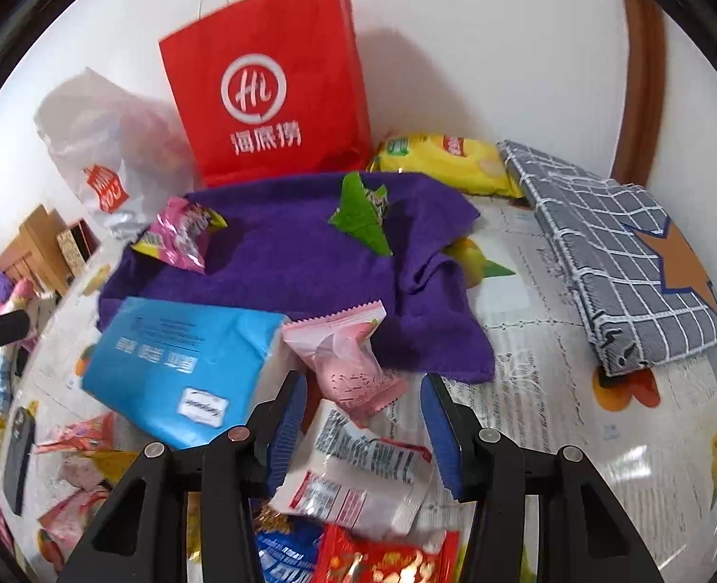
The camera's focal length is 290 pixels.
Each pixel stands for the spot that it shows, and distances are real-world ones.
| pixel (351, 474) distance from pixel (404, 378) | 7 cm. |
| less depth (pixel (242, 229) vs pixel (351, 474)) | Pixel (351, 474). |
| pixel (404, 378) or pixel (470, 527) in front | Pixel (470, 527). |
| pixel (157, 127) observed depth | 30 cm. |
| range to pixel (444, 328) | 16 cm. |
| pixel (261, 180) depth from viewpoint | 33 cm. |
